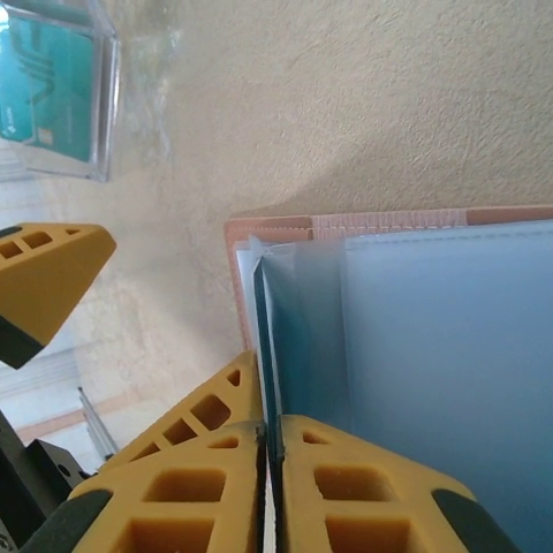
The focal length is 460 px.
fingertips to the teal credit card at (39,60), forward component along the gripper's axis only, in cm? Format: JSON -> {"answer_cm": 20.2}
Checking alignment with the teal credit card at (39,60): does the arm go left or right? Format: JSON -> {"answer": "left"}
